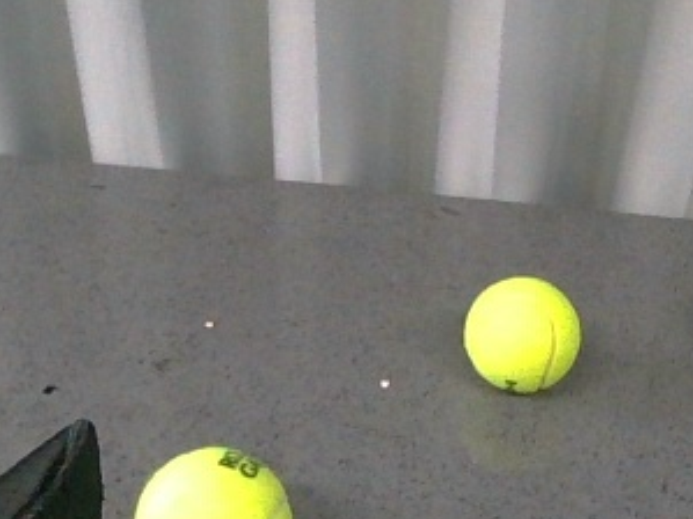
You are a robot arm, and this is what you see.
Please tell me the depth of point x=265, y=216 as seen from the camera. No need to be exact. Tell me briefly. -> Around 72 cm.
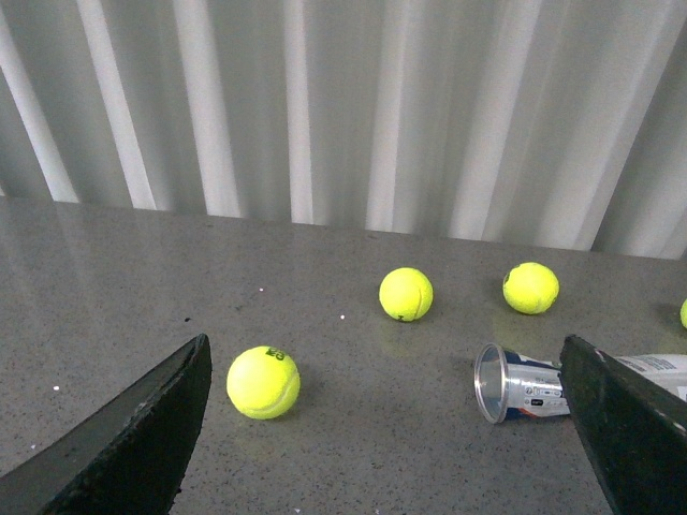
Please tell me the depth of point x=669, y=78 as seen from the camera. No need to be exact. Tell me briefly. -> Around 61 cm.
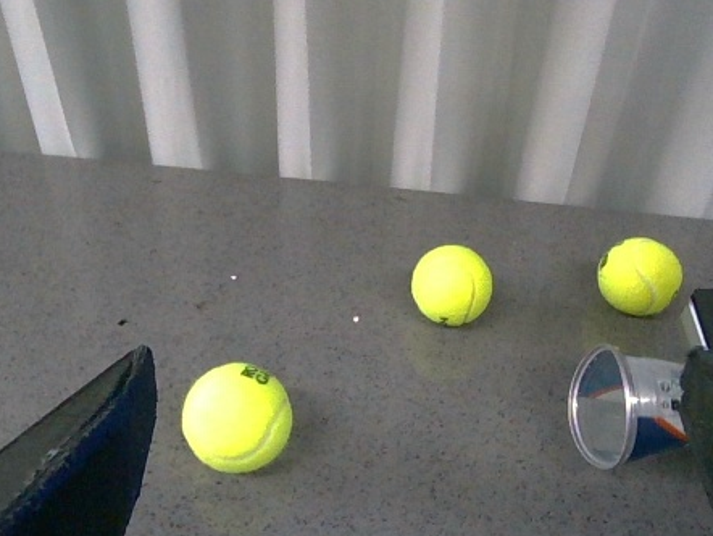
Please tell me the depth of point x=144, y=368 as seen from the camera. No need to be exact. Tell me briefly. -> Around 10 cm.
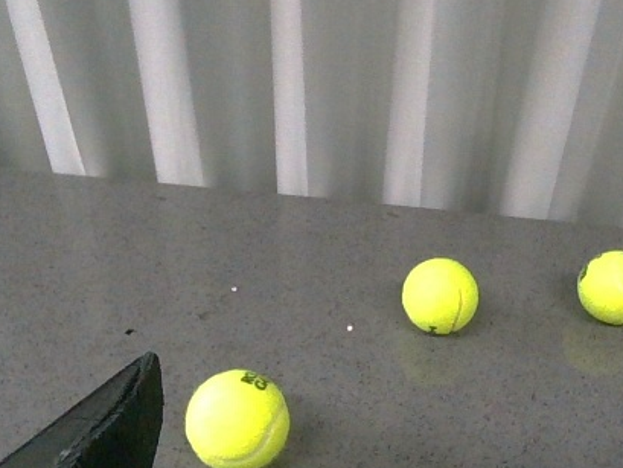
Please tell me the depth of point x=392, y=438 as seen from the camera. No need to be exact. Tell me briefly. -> Around 43 cm.
